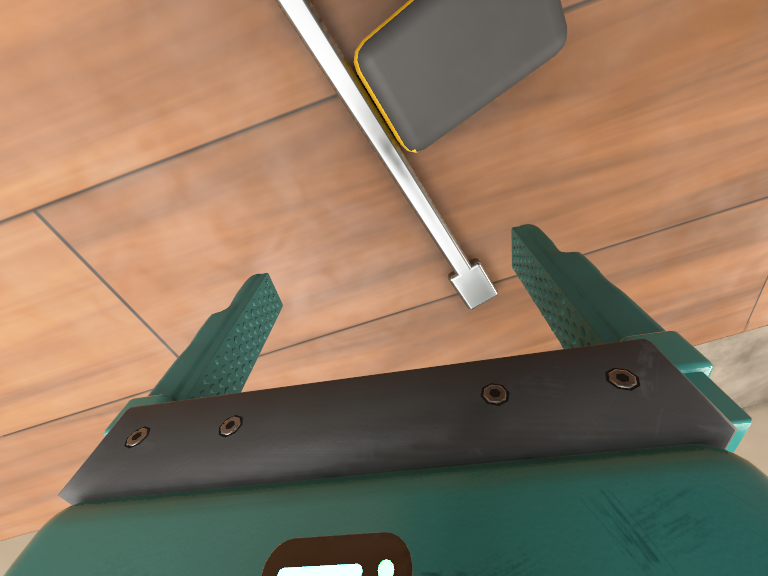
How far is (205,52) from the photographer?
0.476 feet

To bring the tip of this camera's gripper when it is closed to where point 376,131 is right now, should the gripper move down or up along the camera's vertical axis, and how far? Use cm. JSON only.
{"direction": "up", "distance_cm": 6.9}

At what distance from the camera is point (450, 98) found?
138 millimetres

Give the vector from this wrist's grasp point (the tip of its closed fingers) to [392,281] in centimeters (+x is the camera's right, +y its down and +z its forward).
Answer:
(0.4, 0.4, 7.0)

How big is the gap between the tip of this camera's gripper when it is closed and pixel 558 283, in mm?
74

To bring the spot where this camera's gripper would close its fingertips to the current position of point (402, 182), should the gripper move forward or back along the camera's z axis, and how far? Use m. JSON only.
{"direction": "forward", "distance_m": 0.025}

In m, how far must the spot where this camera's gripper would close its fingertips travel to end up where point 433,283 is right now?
0.081

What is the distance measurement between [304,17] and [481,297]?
181mm

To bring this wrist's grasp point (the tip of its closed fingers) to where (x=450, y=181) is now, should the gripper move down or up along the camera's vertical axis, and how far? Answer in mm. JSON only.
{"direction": "up", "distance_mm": 53}

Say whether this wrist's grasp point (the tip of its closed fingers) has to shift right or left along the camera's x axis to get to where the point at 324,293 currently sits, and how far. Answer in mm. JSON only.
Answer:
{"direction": "left", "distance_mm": 42}

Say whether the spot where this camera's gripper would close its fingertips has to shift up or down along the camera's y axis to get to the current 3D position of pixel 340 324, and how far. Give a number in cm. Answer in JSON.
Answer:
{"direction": "down", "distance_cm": 3.5}

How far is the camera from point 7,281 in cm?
19.4

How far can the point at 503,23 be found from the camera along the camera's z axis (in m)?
0.126

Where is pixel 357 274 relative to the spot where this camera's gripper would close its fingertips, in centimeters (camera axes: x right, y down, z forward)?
(-1.9, 0.0, 6.4)

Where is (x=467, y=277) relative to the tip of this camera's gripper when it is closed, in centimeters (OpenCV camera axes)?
(5.3, 0.2, 6.5)

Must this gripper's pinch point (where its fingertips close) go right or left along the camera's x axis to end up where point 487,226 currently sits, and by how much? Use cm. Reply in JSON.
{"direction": "right", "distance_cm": 6.3}

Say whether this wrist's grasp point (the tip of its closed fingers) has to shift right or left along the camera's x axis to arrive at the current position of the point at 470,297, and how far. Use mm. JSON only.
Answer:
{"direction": "right", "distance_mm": 58}

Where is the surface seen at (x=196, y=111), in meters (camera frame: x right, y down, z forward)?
(-0.090, -0.084, 0.157)
